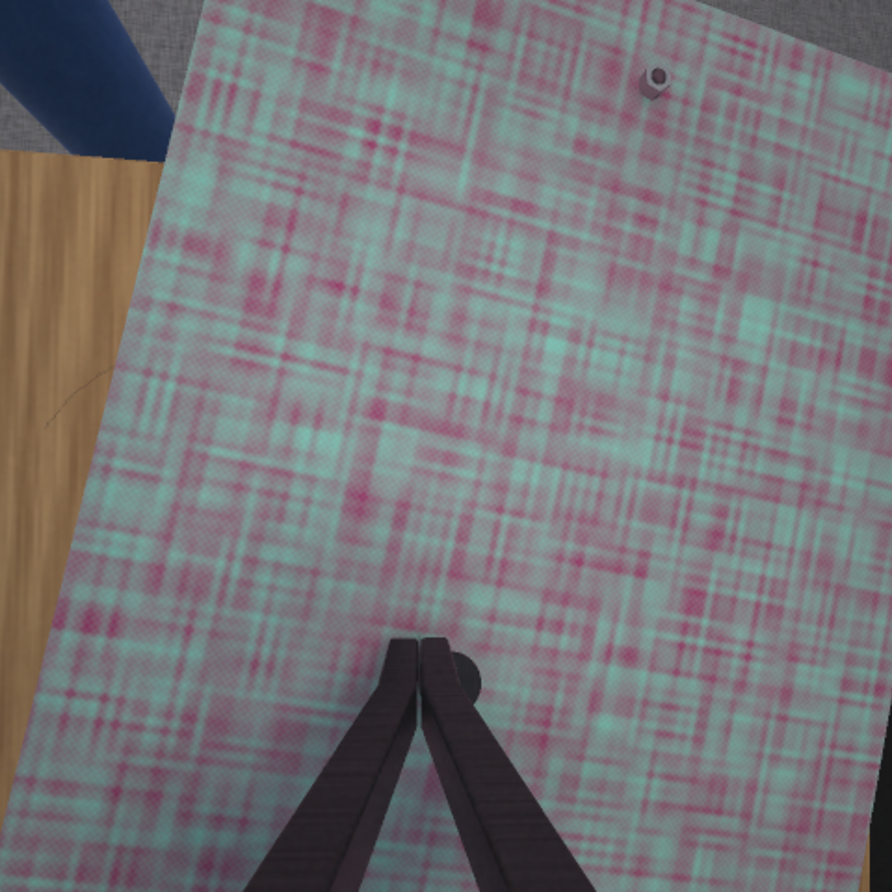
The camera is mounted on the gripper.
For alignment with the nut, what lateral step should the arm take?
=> 9.3 cm to the right
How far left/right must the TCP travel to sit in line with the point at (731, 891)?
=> 12.1 cm to the right
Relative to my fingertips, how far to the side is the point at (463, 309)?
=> 1.6 cm to the right
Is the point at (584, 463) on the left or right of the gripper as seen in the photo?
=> right
